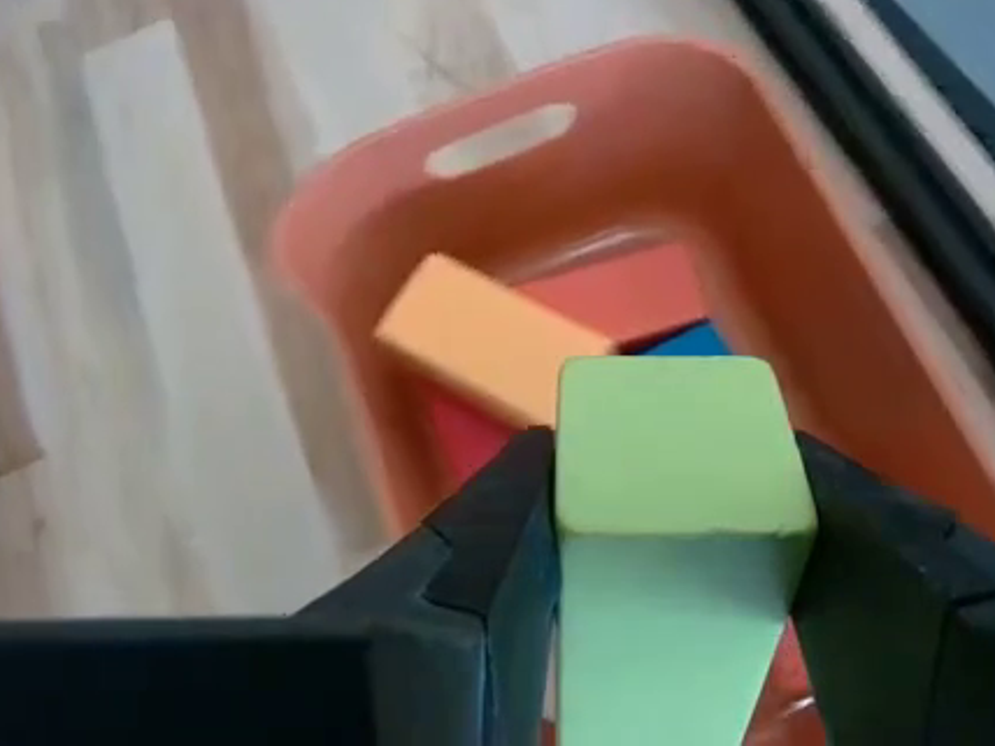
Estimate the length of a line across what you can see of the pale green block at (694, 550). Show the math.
Physical size ~ 2.8 cm
Endpoints: (559, 550), (810, 550)
Apparent size = 810 - 559 = 251 px
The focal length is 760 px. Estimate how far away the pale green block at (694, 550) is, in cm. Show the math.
Distance = focal length * physical size / apparent size = 760 * 2.8 / 251 = 8.5 cm
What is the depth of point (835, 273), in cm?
20.4
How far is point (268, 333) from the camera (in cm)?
28.5
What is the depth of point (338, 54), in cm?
33.3
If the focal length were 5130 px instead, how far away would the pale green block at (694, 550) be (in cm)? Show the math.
Distance = focal length * physical size / apparent size = 5130 * 2.8 / 251 = 57.2 cm
